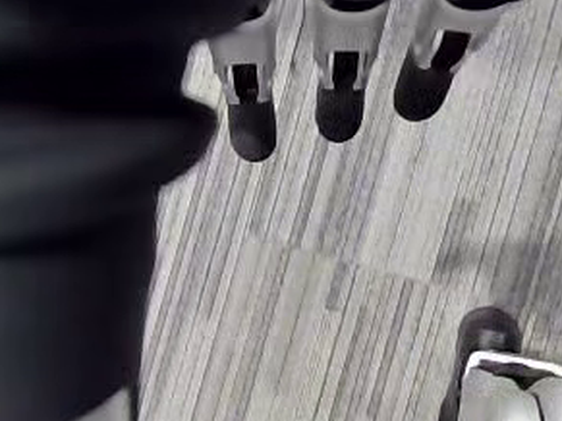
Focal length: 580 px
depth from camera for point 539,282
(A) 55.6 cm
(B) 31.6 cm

A

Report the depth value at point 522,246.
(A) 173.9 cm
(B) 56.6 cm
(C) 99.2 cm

B

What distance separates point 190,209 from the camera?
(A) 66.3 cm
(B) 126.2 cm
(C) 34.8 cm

A

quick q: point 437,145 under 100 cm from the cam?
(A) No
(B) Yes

B

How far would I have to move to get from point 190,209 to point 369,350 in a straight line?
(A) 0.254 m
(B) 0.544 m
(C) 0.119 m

A

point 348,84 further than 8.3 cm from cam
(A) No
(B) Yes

B

